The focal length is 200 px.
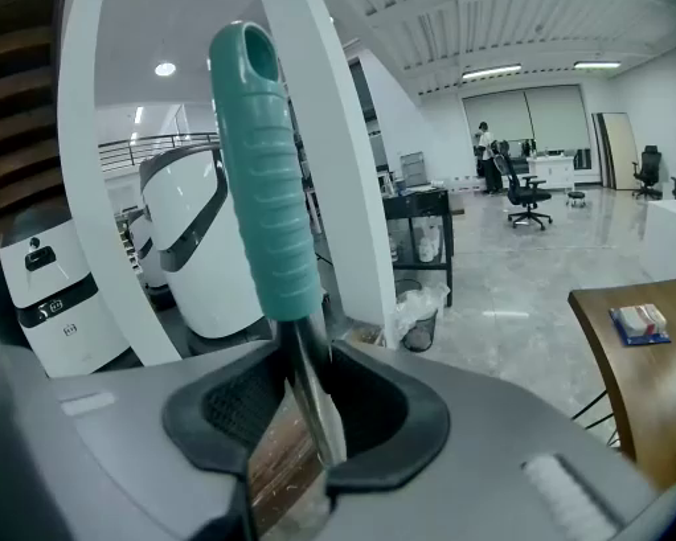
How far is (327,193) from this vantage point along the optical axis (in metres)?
0.848

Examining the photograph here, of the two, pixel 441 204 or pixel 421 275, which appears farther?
pixel 421 275

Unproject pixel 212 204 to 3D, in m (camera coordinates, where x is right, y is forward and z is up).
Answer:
(-0.491, 0.657, 0.251)

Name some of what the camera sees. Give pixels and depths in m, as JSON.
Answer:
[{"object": "mop", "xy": [266, 177], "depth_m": 0.059}, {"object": "metal shaft", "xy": [307, 394], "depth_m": 0.098}]

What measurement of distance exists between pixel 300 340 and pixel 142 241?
2.381m

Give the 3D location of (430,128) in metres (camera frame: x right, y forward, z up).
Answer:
(2.573, 4.302, 3.607)

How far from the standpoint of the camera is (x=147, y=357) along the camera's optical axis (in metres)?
0.353

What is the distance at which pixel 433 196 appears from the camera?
112.0 centimetres

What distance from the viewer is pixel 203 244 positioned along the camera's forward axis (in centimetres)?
64.6

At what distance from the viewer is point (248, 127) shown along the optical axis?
0.052 metres

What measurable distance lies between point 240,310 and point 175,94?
7039 mm

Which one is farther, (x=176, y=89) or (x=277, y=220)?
(x=176, y=89)

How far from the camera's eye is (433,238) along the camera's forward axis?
4.627 ft

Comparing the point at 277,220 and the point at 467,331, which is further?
the point at 467,331

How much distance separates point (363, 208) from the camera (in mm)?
799

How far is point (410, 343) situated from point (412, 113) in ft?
18.925

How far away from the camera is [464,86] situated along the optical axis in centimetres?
326.7

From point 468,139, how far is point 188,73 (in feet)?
25.263
